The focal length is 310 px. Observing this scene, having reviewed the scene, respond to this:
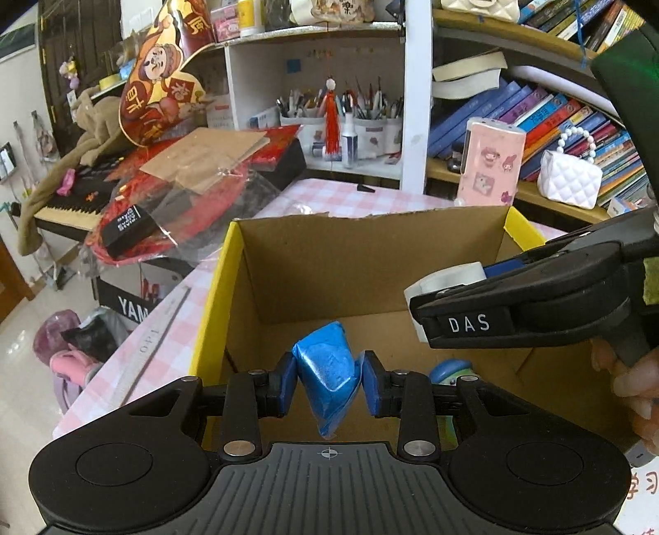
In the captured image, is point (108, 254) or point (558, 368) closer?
point (558, 368)

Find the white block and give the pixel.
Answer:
(448,279)

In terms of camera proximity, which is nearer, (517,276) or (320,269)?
(517,276)

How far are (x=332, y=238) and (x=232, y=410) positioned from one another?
17.7cm

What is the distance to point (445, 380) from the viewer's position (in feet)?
0.656

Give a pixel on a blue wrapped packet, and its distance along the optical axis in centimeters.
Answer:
(327,373), 13.2 centimeters

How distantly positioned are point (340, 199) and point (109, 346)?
100.4 centimetres

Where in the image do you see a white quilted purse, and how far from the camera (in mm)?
[571, 180], 381 mm

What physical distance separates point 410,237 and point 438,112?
386 mm

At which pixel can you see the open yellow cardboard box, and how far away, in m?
(213, 313), 0.154 m

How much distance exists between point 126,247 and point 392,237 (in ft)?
1.256

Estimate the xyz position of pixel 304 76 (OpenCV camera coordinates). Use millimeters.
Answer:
(-73, -565, 698)

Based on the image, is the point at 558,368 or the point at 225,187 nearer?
the point at 558,368

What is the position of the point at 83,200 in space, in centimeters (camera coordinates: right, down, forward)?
(-63.2, -21.2, 57.5)

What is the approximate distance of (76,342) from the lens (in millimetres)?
799

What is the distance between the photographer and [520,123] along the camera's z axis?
16.51 inches

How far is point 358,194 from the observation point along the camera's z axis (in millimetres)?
503

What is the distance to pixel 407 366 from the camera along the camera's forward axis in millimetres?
251

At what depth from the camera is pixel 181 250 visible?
1.225 ft

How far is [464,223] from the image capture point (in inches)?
9.27

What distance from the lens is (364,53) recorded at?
23.98 inches
